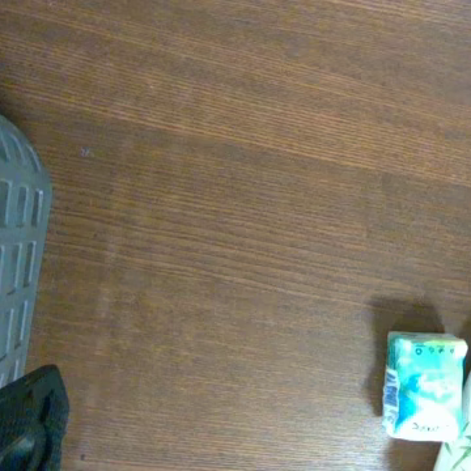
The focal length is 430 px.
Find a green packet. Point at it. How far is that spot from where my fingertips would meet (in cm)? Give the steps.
Where the fingertips would meet: at (274, 386), depth ≈ 9.5 cm
Green packet: at (424, 368), depth ≈ 29.9 cm
Forward = object depth - fingertip depth = 29.9 - 9.5 = 20.4 cm
Right of the fingertips ≈ 10.4 cm
Down from the fingertips ≈ 5.9 cm
Total distance = √(forward² + right² + down²) = √(20.4² + 10.4² + 5.9²) = 23.6 cm
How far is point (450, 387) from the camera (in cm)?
29.7
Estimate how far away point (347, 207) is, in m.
0.326
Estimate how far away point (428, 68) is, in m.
0.331
